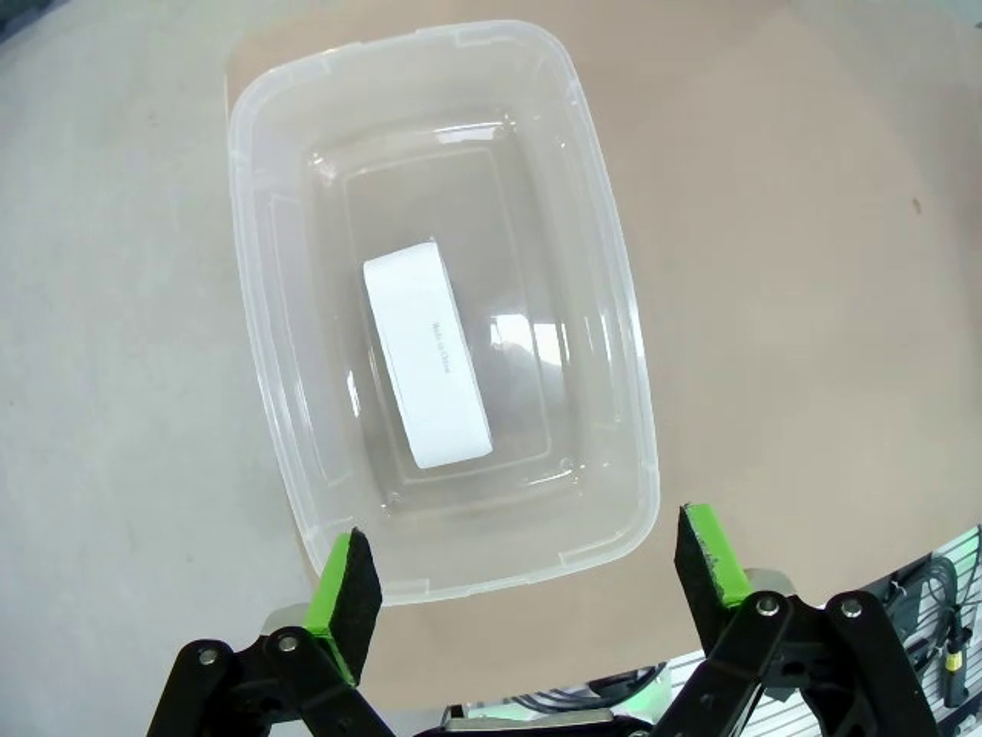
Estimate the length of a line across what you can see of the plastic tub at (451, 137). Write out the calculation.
True size ≈ 21.7 cm
Opposite edges: (254, 348), (629, 277)
Size in the image = √((629 - 254)² + (348 - 277)²) = 382 px
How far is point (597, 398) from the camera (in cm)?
40.6
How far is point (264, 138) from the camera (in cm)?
31.1
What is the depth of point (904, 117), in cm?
40.3
